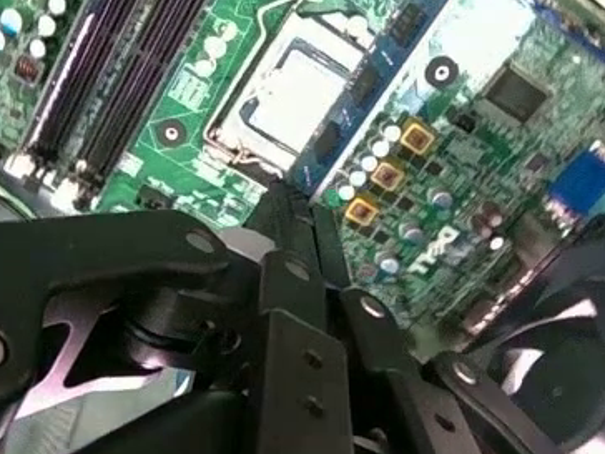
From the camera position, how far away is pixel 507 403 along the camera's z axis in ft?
0.392

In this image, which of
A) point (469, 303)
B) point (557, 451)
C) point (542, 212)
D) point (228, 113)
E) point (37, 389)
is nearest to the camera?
point (37, 389)

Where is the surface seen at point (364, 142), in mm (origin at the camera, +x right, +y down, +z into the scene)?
(24, -33, 267)

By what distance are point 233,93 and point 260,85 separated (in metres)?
0.011

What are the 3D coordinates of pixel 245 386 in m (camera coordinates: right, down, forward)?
(-0.008, 0.023, 0.092)

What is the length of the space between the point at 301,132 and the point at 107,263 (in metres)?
0.170

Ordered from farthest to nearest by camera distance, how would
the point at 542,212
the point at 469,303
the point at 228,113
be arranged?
1. the point at 469,303
2. the point at 542,212
3. the point at 228,113

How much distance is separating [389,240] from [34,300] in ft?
0.720

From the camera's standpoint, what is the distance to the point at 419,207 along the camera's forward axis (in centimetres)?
28.1

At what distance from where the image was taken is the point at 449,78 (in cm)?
25.7

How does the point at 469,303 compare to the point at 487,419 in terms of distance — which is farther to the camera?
the point at 469,303

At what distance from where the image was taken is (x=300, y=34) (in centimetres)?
24.2

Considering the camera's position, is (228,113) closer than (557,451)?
No

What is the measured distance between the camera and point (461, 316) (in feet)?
1.006

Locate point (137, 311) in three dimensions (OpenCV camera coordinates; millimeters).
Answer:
(-27, 14, 107)

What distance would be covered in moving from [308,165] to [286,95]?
8.1 centimetres

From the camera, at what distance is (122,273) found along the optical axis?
96mm

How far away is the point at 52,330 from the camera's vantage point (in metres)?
0.091

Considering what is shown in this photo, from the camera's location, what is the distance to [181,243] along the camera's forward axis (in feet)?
0.365

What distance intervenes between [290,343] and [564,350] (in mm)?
145

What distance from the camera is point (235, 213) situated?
0.911ft

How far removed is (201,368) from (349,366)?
25 millimetres

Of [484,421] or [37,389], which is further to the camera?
[484,421]
